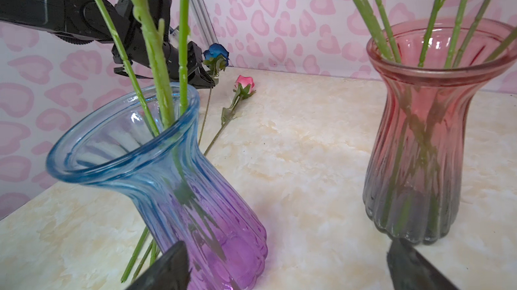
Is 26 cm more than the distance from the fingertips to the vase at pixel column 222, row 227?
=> yep
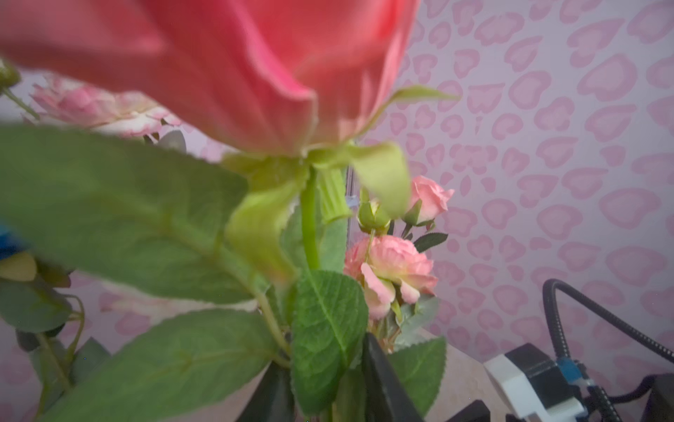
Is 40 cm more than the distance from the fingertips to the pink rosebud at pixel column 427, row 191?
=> yep
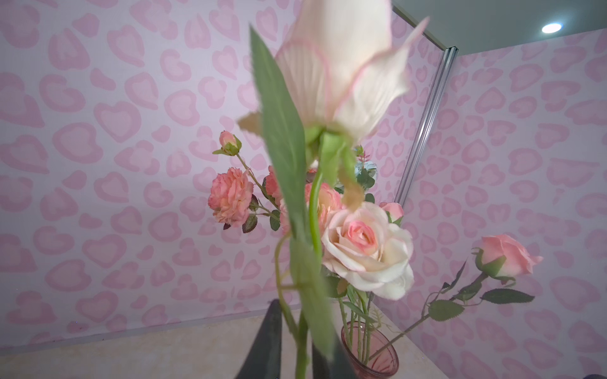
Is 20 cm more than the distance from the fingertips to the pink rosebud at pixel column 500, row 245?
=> nope
